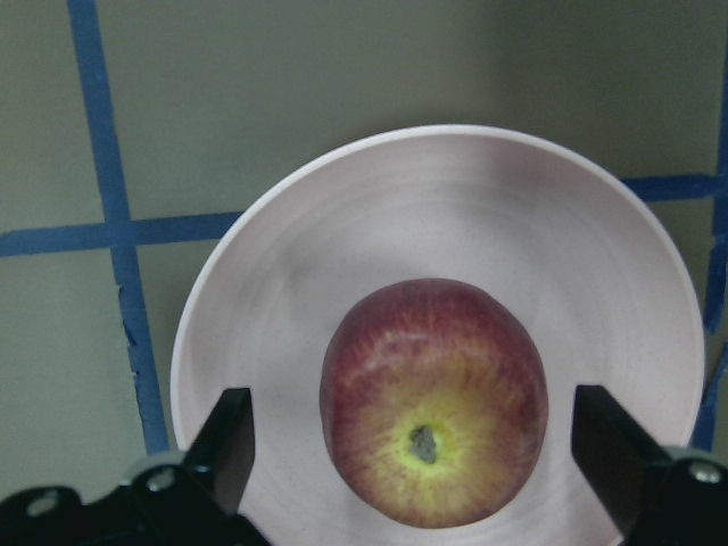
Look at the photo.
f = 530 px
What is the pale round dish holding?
The pale round dish is holding an apple.
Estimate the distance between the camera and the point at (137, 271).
20.8 centimeters
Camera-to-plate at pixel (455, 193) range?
19.6 centimeters
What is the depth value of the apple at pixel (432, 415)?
14.9 centimeters
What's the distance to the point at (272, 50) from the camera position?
19.2 centimeters
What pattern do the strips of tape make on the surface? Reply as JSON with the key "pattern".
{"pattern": "grid of crossing lines"}
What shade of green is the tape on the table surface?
It isn't green; the tape is blue.
